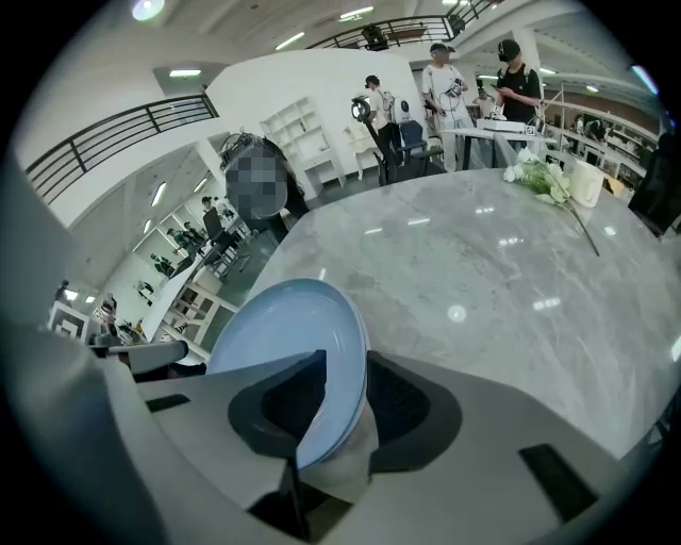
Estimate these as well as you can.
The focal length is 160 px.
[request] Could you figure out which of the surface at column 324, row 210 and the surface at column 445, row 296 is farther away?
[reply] the surface at column 324, row 210
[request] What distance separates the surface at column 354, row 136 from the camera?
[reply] 249.0 cm
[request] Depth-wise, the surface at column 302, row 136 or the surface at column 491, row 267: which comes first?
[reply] the surface at column 491, row 267
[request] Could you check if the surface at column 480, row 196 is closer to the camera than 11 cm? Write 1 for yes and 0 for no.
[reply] 0
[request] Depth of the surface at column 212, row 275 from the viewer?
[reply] 207.0 cm
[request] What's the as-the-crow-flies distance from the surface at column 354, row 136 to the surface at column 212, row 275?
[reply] 347.0 cm
